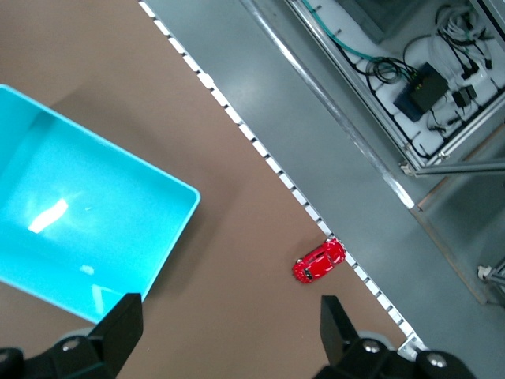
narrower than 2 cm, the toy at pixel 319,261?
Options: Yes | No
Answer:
No
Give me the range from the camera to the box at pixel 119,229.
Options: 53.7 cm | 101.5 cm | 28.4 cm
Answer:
53.7 cm
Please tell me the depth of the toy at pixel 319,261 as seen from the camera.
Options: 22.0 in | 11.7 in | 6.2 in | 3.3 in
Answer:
22.0 in
